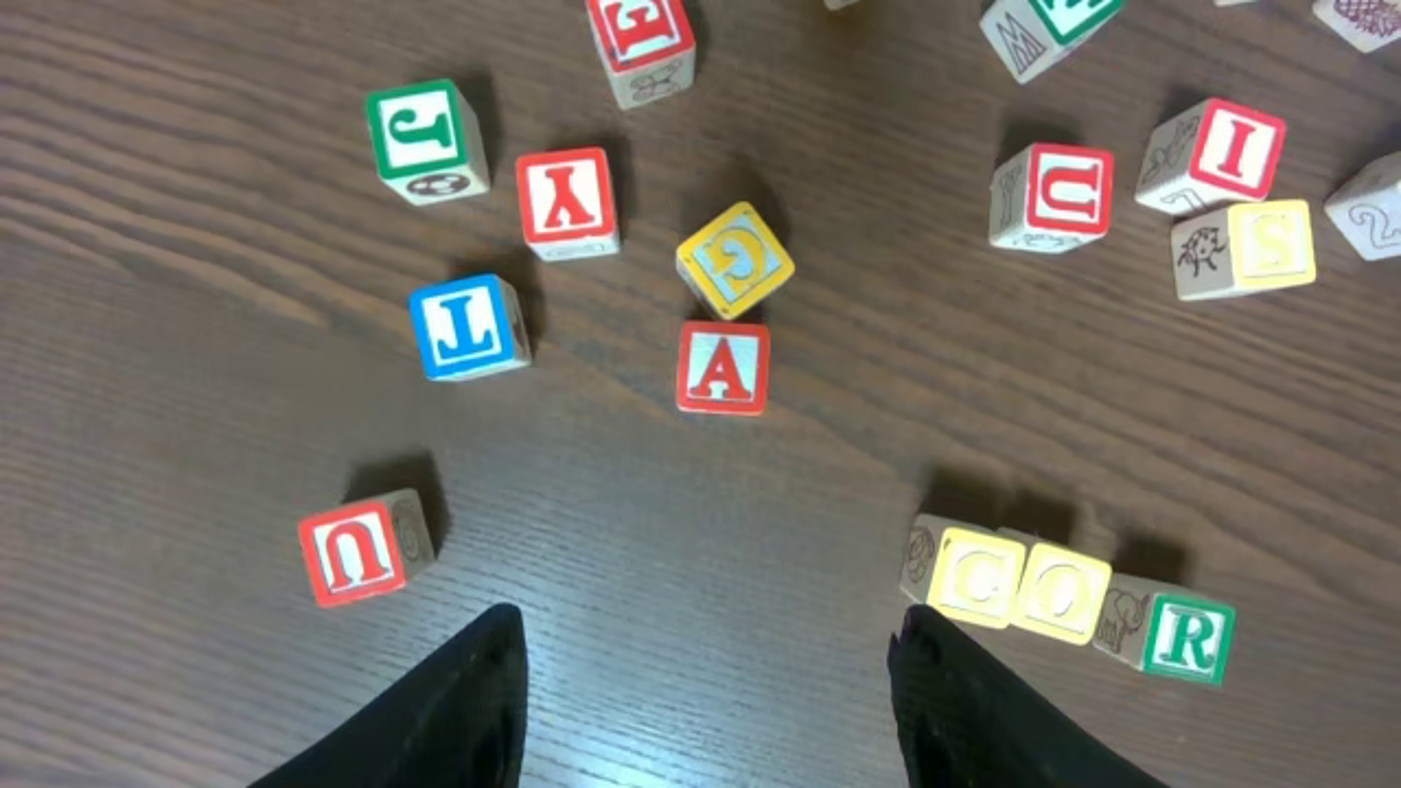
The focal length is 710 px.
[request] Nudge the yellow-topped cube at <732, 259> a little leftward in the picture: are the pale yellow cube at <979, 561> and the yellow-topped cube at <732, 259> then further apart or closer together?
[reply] Further apart
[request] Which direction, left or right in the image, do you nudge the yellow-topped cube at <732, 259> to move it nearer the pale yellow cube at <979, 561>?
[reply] Right
